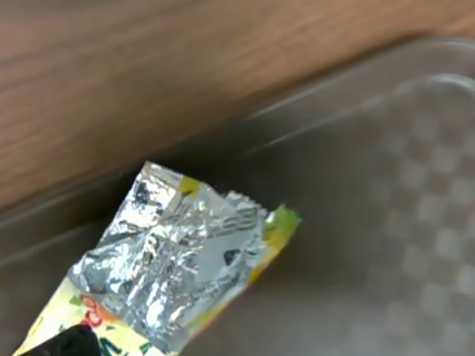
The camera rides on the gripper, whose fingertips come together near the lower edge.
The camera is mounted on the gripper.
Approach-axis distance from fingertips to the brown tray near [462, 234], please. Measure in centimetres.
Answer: Approximately 9.2 cm.
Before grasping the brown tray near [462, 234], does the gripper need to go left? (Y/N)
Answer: N.
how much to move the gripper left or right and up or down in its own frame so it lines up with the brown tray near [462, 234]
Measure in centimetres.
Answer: 7.9 cm to the right, 2.6 cm down.
